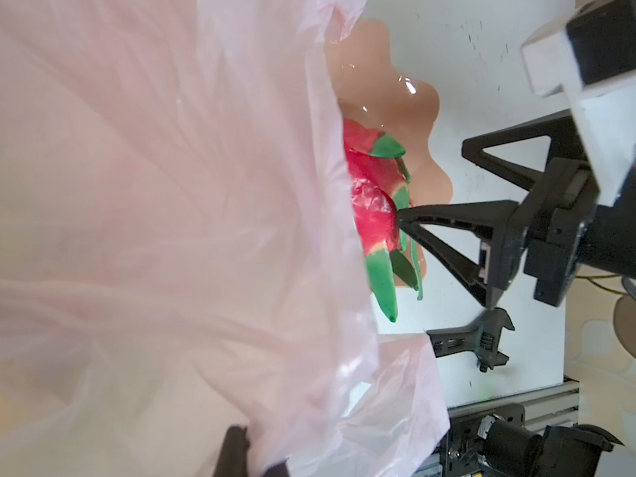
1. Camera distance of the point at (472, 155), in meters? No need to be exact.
0.33 meters
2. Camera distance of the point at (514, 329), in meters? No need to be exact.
0.62 meters
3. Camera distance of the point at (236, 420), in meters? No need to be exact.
0.30 meters
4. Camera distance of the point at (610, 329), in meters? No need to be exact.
0.77 meters
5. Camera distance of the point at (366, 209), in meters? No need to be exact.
0.30 meters
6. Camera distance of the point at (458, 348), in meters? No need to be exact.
0.54 meters
